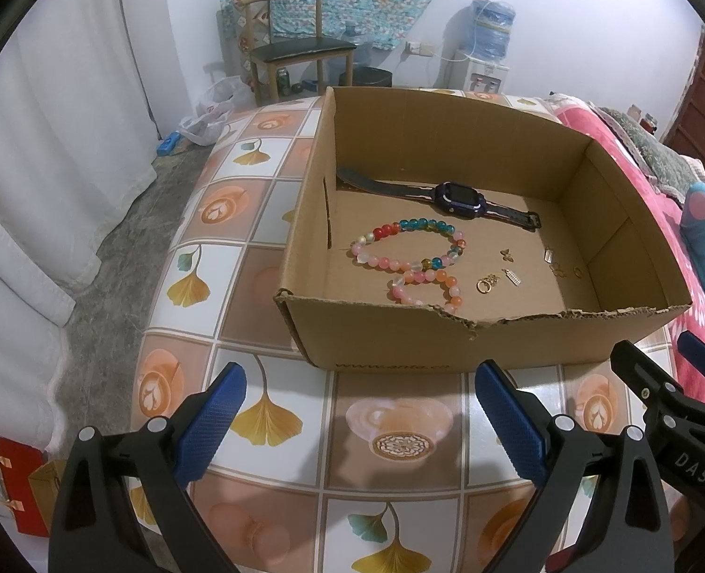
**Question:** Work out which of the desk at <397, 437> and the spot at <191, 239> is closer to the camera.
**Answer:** desk at <397, 437>

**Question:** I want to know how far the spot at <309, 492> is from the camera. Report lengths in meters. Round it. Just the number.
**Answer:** 0.16

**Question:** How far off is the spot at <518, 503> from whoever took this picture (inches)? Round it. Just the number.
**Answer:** 6

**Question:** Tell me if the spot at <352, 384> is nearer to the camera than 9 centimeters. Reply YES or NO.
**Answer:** NO

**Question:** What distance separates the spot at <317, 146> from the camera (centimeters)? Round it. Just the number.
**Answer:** 16

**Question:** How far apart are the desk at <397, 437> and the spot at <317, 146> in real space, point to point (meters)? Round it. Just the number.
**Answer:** 0.20

